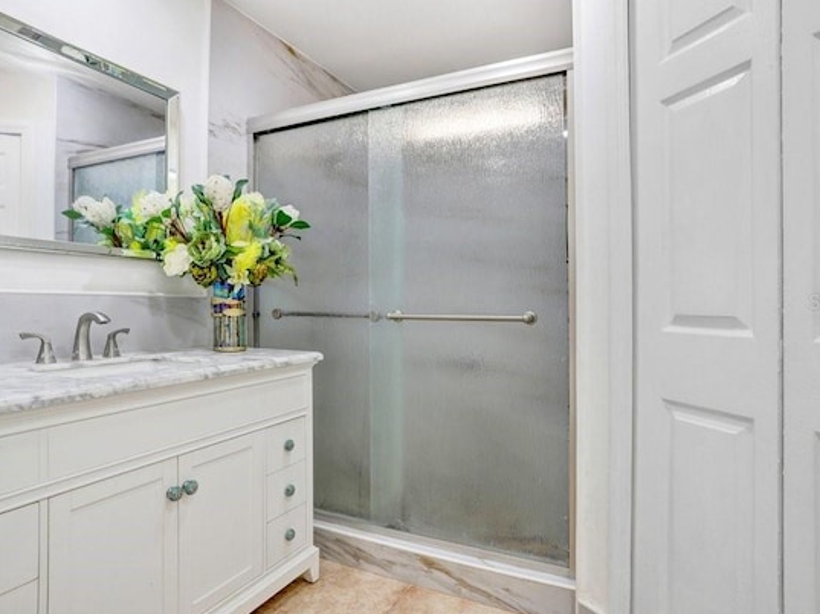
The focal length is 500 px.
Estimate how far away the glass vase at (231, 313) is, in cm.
174.1
